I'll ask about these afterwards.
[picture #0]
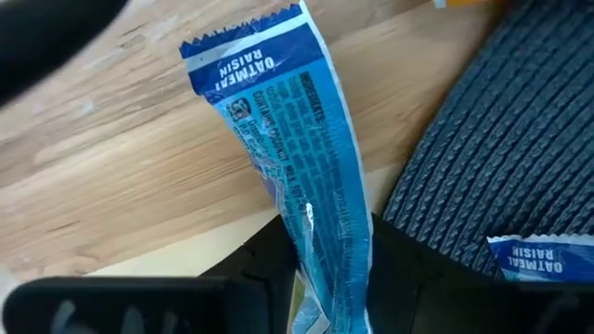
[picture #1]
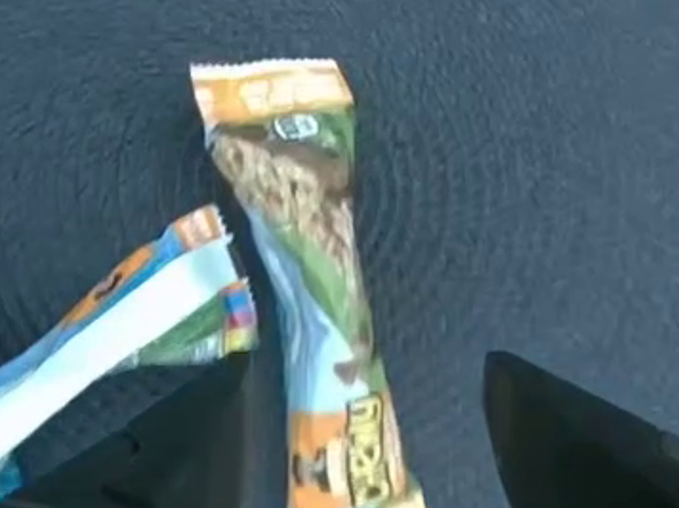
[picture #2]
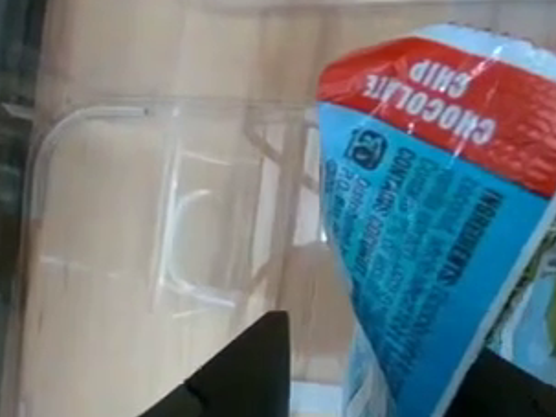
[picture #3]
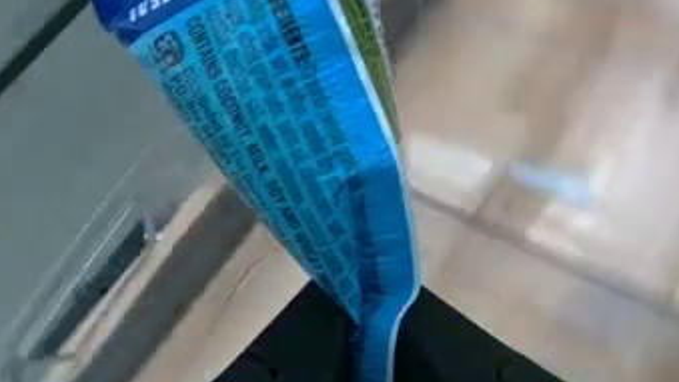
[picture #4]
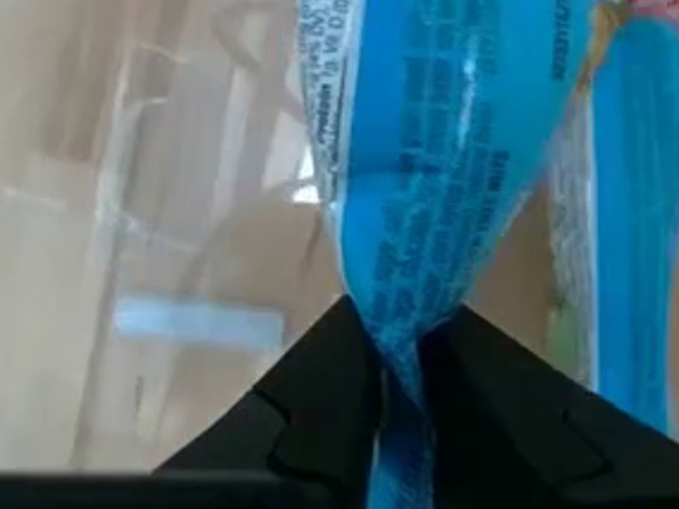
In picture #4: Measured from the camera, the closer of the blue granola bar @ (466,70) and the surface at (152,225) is the blue granola bar @ (466,70).
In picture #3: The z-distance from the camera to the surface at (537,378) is 6.9 cm.
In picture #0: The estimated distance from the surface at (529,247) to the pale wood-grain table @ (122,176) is 14.2 cm.
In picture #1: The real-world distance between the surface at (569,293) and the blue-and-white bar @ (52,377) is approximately 14.8 cm.
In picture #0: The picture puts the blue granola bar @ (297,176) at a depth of 7.6 cm.
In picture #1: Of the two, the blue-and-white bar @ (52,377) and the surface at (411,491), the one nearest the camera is the blue-and-white bar @ (52,377).
